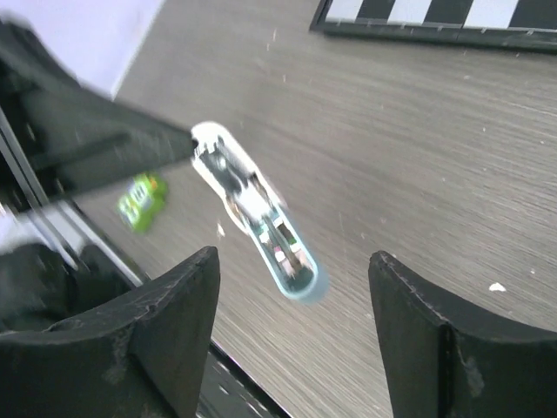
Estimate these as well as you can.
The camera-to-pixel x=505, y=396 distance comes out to 5.4 centimetres.
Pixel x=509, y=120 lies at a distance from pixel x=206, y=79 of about 36.1 centimetres.
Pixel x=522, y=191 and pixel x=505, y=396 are 27.8 centimetres apart.
